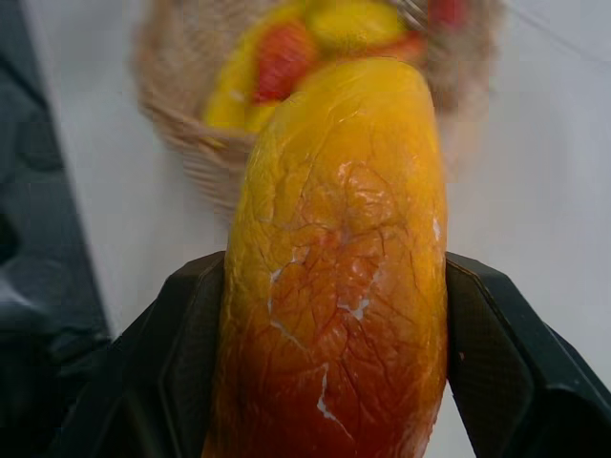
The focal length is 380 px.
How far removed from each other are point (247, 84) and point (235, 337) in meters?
0.199

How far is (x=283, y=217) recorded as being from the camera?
0.238 feet

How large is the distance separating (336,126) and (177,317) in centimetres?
4.8

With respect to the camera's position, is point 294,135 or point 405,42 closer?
point 294,135

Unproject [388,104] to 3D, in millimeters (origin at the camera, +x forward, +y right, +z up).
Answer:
(81, 19, 27)

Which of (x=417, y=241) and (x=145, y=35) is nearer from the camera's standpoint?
(x=417, y=241)

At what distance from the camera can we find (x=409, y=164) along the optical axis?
0.249 feet

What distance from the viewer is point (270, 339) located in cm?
6.8

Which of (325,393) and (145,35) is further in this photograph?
(145,35)

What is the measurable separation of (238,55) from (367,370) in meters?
0.239

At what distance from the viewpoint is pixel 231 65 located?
24.9 centimetres

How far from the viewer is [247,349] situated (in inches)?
2.77

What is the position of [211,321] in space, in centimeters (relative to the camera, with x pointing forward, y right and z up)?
(7.4, -1.7, -1.8)

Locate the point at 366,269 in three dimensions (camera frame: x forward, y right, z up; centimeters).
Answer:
(6.7, 1.2, -0.7)

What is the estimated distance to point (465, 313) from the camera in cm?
7.3

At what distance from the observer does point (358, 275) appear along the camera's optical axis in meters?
0.066

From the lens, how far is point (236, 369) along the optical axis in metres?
0.071

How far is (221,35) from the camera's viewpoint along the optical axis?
0.255m

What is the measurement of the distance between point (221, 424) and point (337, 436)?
2.3 centimetres

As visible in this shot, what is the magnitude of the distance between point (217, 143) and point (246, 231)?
0.099m

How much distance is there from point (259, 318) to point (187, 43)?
8.69 inches
